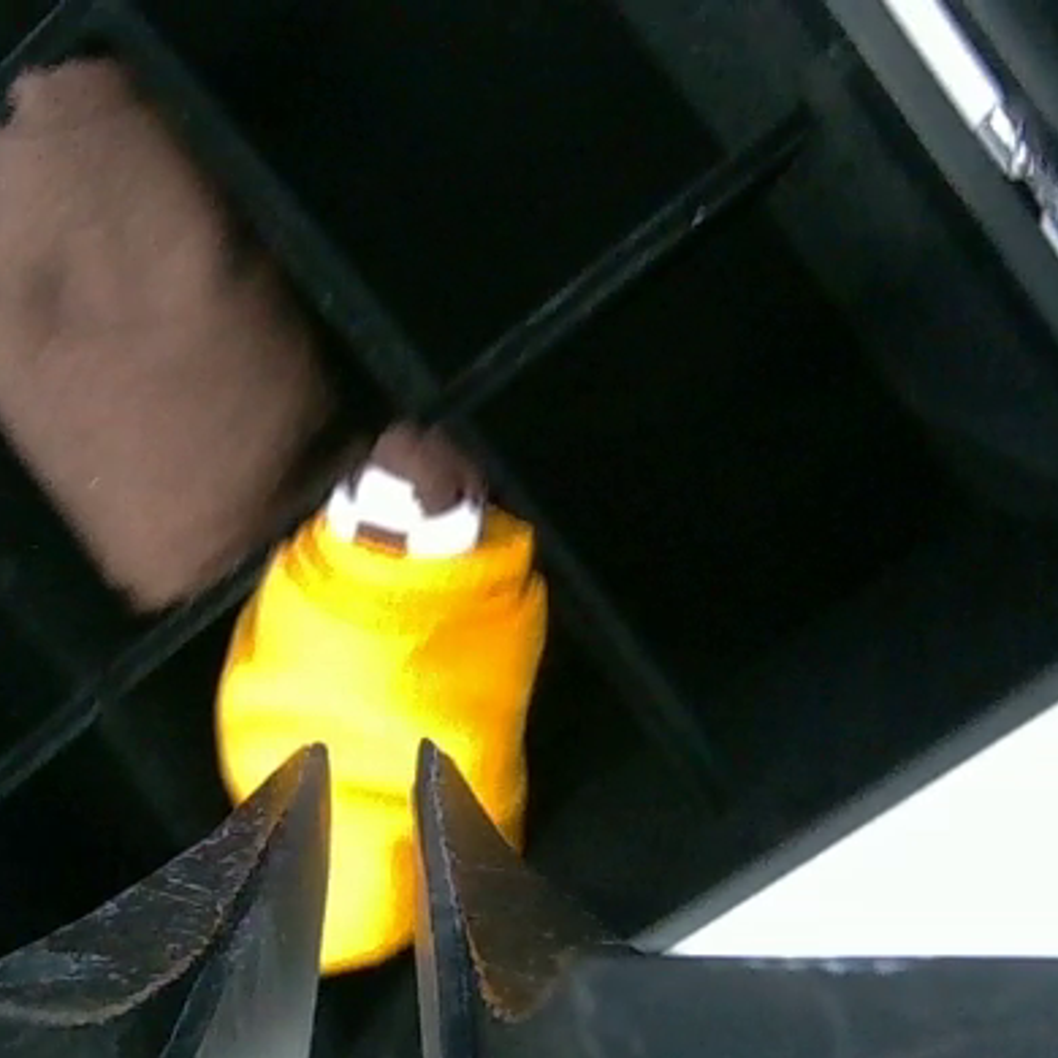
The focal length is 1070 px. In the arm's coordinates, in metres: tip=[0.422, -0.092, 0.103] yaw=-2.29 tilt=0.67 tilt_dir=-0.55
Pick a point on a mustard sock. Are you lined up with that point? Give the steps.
Mustard sock: pixel (364, 652)
Where the gripper would land if lowered straight down: (398, 724)
Offset right in the picture ≈ -0.004 m
Offset up in the picture ≈ 0.012 m
Picture right, in the arm's axes = (cos(yaw), sin(yaw)) = (cos(-2.29), sin(-2.29)) = (-0.659, -0.752)
Picture up, in the arm's axes = (-sin(yaw), cos(yaw)) = (0.752, -0.659)
Move = offset right × picture right + offset up × picture up = -0.004 × (-0.659, -0.752) + 0.012 × (0.752, -0.659) = (0.012, -0.005) m
Target = tip + move = (0.422, -0.092) + (0.012, -0.005) = (0.434, -0.097) m
Distance to move = √(0.012² + (-0.005)²) = 0.013 m
Lined up (within 0.02 m)? 0.013 < 0.02, so yes
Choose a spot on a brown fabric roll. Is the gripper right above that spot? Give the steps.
Brown fabric roll: pixel (134, 345)
Where the gripper would land if lowered straight down: (398, 724)
Offset right in the picture ≈ -0.047 m
Offset up in the picture ≈ 0.061 m
Picture right, in the arm's axes = (cos(yaw), sin(yaw)) = (cos(-2.29), sin(-2.29)) = (-0.659, -0.752)
Picture up, in the arm's axes = (-sin(yaw), cos(yaw)) = (0.752, -0.659)
Move = offset right × picture right + offset up × picture up = -0.047 × (-0.659, -0.752) + 0.061 × (0.752, -0.659) = (0.077, -0.005) m
Target = tip + move = (0.422, -0.092) + (0.077, -0.005) = (0.499, -0.097) m
Distance to move = √(0.077² + (-0.005)²) = 0.077 m
Lined up (within 0.02 m)? 0.077 ≥ 0.02, so no
